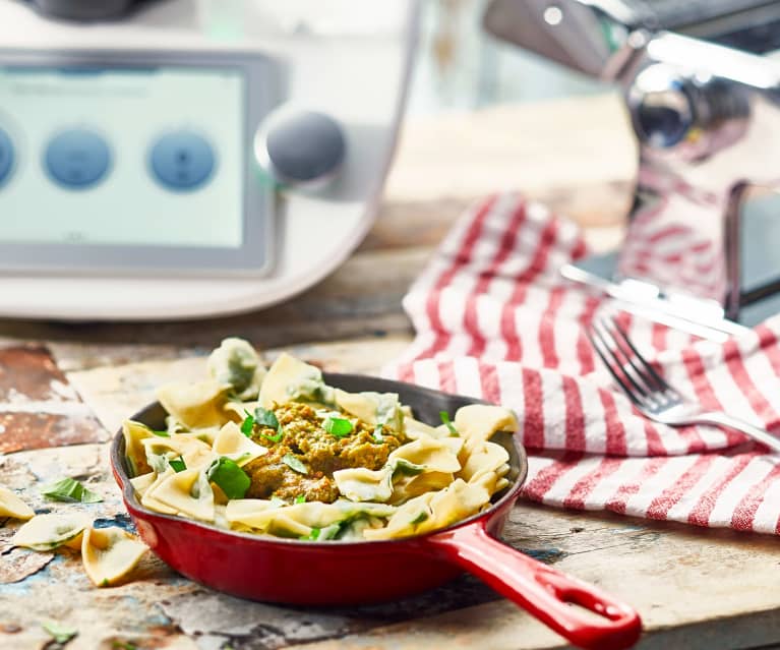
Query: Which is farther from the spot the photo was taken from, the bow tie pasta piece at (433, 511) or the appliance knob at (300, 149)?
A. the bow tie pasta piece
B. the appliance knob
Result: B. the appliance knob
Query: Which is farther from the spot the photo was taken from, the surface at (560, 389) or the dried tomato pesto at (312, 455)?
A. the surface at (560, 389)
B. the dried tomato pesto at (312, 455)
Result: A. the surface at (560, 389)
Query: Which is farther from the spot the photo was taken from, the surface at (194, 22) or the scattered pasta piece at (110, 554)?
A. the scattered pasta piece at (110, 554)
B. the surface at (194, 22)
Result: B. the surface at (194, 22)
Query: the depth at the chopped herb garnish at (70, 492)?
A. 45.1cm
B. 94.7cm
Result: B. 94.7cm
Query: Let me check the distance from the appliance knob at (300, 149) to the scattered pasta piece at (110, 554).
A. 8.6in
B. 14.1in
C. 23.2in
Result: B. 14.1in
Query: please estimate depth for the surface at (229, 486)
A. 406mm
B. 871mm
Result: B. 871mm
